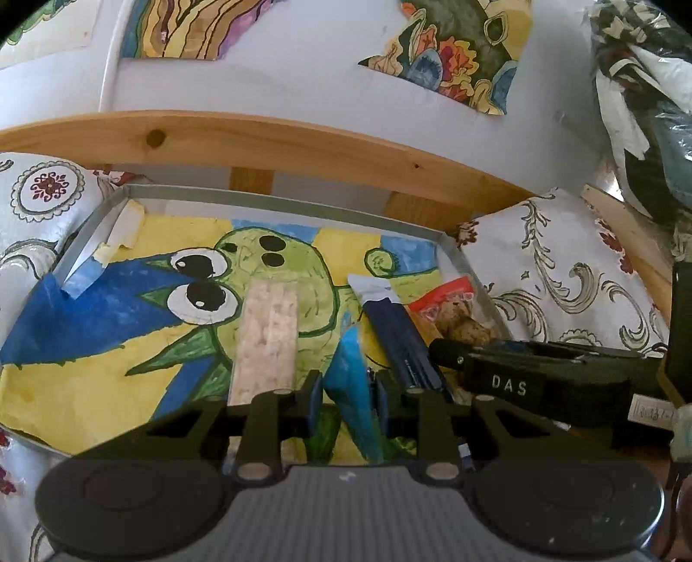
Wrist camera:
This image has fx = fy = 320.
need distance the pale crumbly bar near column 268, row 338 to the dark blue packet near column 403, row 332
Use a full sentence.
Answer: The pale crumbly bar near column 268, row 338 and the dark blue packet near column 403, row 332 are 109 mm apart.
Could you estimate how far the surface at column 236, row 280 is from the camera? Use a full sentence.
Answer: The photo places the surface at column 236, row 280 at a depth of 247 mm.
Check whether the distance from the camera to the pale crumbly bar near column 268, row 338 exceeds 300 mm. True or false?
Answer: false
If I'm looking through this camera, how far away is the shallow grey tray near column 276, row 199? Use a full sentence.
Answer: The distance between the lens and the shallow grey tray near column 276, row 199 is 294 mm.
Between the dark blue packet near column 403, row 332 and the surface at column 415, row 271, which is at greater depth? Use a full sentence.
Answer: Between the dark blue packet near column 403, row 332 and the surface at column 415, row 271, the more distant from the lens is the surface at column 415, row 271.
